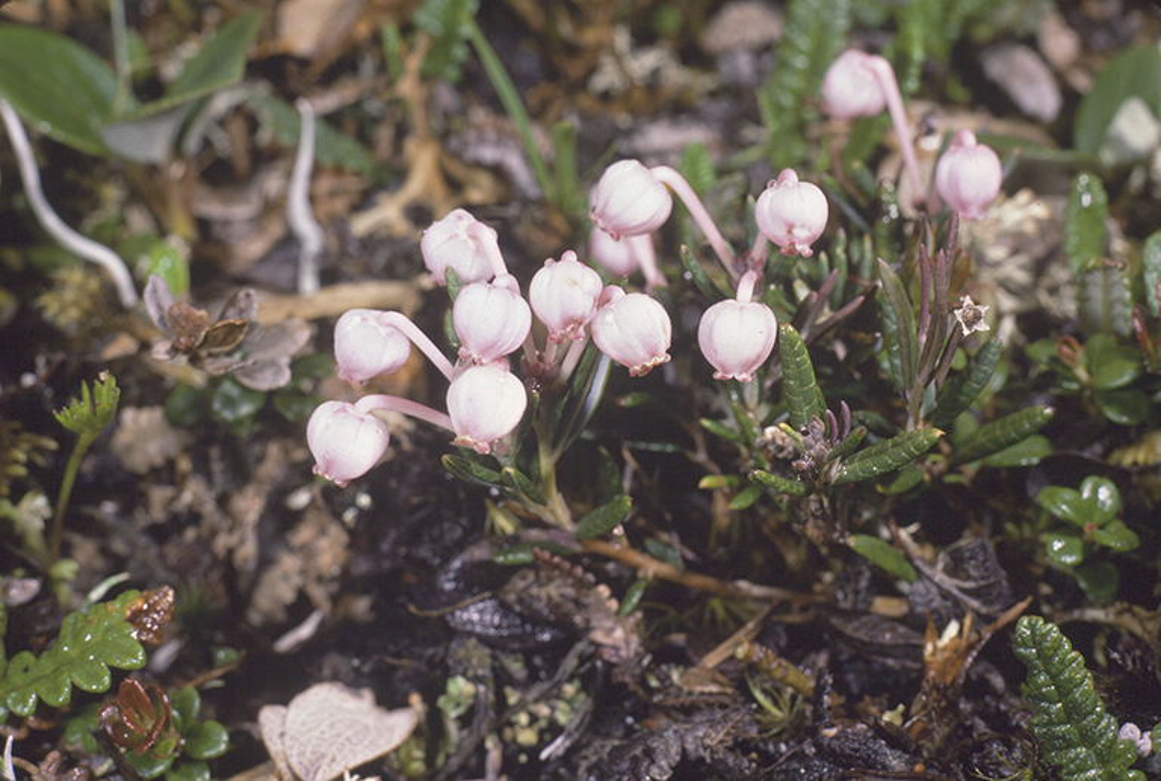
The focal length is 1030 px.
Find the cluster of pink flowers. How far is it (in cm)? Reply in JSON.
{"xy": [591, 299], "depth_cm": 6.9}
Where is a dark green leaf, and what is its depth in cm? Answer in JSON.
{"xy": [798, 379], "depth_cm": 7.2}
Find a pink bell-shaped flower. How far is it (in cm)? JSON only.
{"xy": [738, 334], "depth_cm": 6.9}
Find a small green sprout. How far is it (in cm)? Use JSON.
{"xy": [1087, 532], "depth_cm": 8.1}
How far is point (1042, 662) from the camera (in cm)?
7.2
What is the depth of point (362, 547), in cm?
9.6
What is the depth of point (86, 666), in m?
0.078
